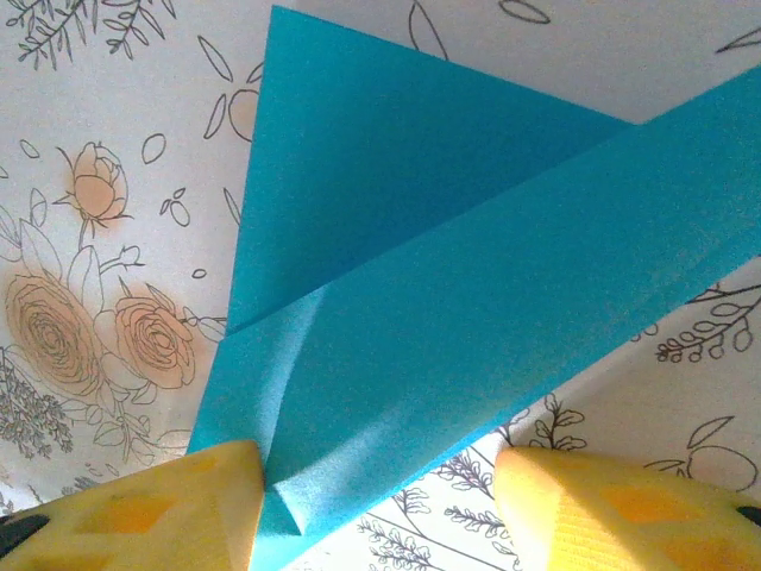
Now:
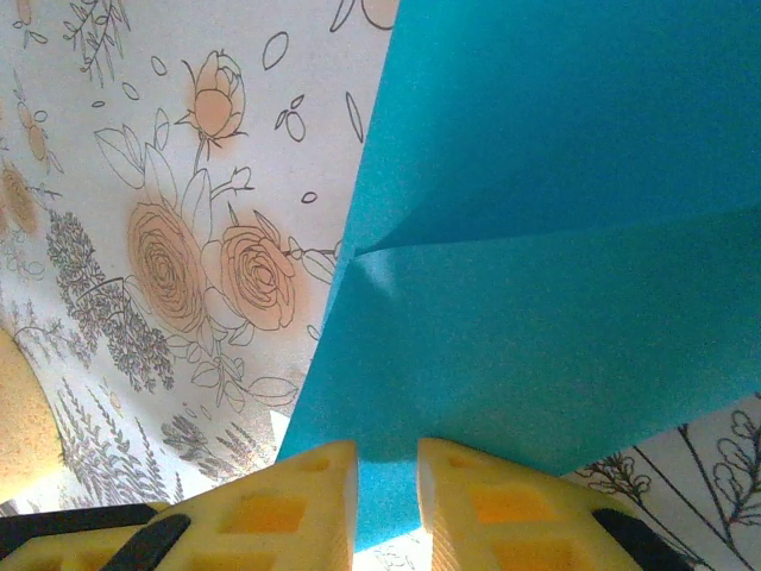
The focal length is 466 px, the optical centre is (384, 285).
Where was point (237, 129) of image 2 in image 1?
[121, 212]
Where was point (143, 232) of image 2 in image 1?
[24, 303]
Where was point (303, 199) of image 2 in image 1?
[194, 275]
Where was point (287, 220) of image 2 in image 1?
[179, 292]
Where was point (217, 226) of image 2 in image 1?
[108, 297]
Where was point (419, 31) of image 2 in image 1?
[280, 149]
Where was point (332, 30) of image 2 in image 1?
[206, 137]
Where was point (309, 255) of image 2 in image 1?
[204, 322]
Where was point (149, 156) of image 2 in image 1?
[25, 231]
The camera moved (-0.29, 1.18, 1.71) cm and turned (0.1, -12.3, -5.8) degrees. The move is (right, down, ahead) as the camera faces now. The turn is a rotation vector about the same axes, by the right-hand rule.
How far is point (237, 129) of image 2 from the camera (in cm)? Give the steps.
Match in image 1: (121, 212)
Lens distortion: small
With the camera's turn undone = (121, 212) rotated by (-0.1, 12.3, 5.8) degrees = (248, 200)
Disparity in y = 200 - 129 = 71 px
Pixels from centre = 200 - 285 = -85 px
Depth = (focal length * move down - pixels from centre * move ahead) / disparity = (466 * 1.18 - (-85) * 1.71) / 71 = (549.88 - (-145.35)) / 71 = 695.23 / 71 = 9.8 cm
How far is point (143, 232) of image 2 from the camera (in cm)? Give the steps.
Match in image 1: (24, 303)
Lens distortion: small
With the camera's turn undone = (24, 303) rotated by (-0.1, 12.3, 5.8) degrees = (163, 274)
Disparity in y = 274 - 232 = 42 px
Pixels from centre = 274 - 285 = -11 px
Depth = (focal length * move down - pixels from centre * move ahead) / disparity = (466 * 1.18 - (-11) * 1.71) / 42 = (549.88 - (-18.81)) / 42 = 568.69 / 42 = 13.5 cm
